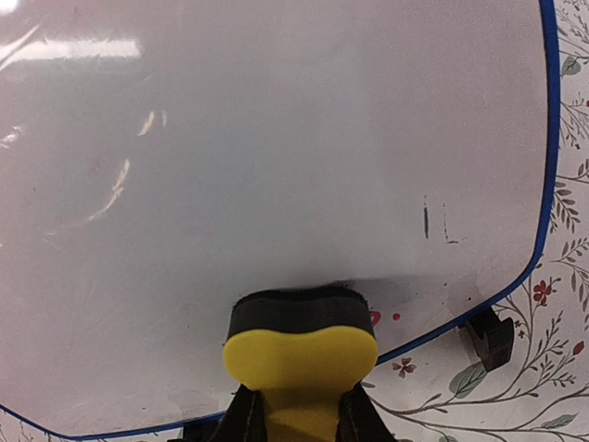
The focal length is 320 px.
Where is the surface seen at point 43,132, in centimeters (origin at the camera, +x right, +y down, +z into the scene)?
(-5.3, -1.9, 5.0)

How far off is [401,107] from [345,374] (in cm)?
6.5

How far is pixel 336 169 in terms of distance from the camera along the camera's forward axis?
6.8 centimetres

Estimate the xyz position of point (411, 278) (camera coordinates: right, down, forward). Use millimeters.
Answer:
(36, 18, 93)

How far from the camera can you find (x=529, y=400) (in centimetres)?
12.1

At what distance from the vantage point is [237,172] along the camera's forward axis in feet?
0.212

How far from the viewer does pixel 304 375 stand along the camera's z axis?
0.073 metres

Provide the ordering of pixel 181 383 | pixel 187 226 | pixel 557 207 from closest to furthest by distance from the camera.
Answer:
pixel 187 226 → pixel 181 383 → pixel 557 207

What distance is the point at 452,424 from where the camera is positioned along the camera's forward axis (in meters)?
0.127

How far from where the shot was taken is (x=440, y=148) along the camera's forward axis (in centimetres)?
7.0

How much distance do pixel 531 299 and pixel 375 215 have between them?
0.418 feet

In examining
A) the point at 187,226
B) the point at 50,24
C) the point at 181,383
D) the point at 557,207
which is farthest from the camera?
the point at 557,207

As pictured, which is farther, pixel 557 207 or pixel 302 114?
pixel 557 207

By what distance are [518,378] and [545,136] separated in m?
0.130

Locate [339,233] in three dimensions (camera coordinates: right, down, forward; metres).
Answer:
(0.011, 0.003, 0.078)

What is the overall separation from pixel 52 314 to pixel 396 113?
0.372 feet

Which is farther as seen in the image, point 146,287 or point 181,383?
point 181,383

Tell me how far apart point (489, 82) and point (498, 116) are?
0.010 m

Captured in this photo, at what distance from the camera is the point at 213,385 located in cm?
11.0

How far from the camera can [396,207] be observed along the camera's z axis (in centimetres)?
7.7

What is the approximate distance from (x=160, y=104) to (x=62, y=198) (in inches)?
1.30

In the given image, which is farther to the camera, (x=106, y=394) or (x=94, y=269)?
(x=106, y=394)

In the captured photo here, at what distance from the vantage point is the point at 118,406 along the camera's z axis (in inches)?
4.50
